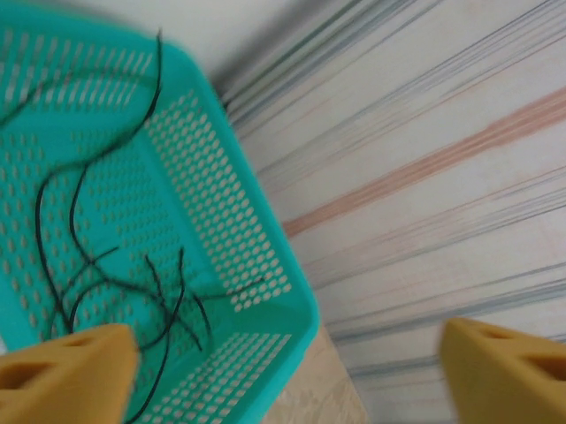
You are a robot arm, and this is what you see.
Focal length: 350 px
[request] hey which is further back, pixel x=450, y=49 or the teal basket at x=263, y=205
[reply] Looks like pixel x=450, y=49.
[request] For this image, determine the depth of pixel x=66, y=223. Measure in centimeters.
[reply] 31.1 centimeters or so.
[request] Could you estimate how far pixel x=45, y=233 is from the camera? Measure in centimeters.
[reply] Roughly 29.3 centimeters.
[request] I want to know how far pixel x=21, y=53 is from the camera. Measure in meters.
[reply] Roughly 0.265 meters from the viewpoint.
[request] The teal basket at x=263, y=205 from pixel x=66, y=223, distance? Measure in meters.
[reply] Approximately 0.192 meters.
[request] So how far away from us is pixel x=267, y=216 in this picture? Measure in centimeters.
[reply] Looks like 38.3 centimeters.
